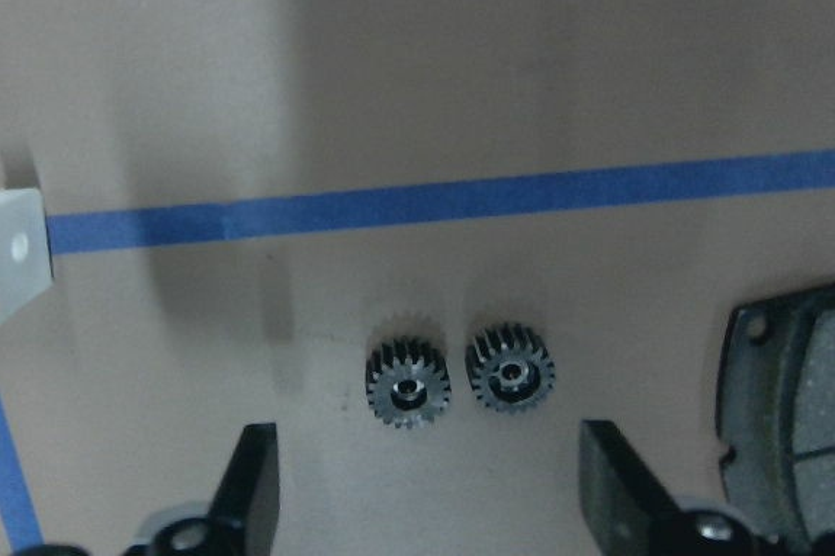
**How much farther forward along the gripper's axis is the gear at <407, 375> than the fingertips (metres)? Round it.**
Roughly 0.01 metres ahead of the tips.

